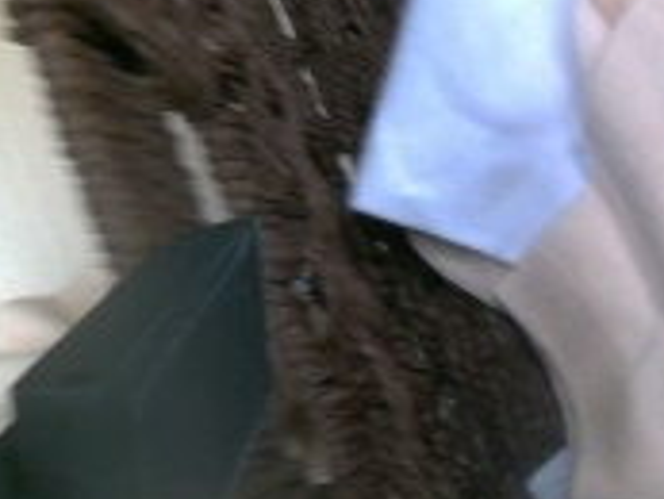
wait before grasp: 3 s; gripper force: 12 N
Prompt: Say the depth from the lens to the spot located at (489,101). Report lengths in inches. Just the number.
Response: 7.9

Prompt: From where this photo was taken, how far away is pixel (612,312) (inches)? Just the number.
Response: 7.3

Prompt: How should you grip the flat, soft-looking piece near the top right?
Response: Gently pinch one edge

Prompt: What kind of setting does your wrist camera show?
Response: It is a blurry close-up of soft-looking materials, with shaggy and smooth areas next to each other.

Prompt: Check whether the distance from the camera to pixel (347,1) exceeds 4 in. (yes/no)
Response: yes

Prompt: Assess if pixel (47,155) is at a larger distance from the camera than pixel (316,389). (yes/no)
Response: yes

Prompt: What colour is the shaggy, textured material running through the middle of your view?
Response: Dark brown

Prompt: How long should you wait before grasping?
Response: 3 s

